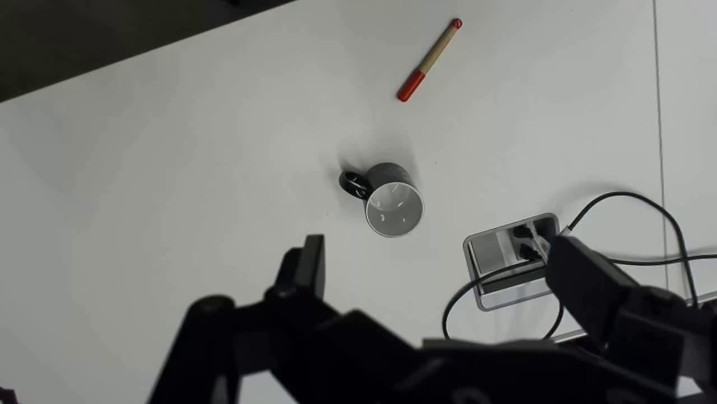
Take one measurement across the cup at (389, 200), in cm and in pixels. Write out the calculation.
Real span: about 11.4 cm
Edges: (368, 171), (411, 230)
Apparent span = sqrt((411 - 368)^2 + (230 - 171)^2) = 73 px
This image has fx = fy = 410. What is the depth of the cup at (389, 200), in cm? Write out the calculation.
Distance from the camera = focal length * real span / apparent span = 410 * 11.4 / 73 = 64.0 cm
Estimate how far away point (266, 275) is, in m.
0.706
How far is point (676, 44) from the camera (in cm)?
59.5
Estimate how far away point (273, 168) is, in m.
0.641
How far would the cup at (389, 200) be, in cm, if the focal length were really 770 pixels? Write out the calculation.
Distance from the camera = focal length * real span / apparent span = 770 * 11.4 / 73 = 120.2 cm
